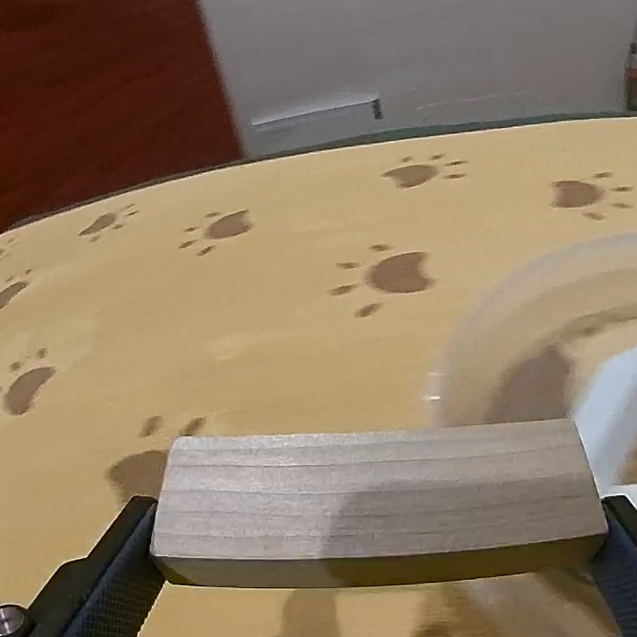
For the wooden block at (x=449, y=503) to be deleted by the crop, which half of the frame should be trimmed off, left or right? right
If you faced the camera, which of your ears, left or right, would be nearer to the wooden block at (x=449, y=503)? left
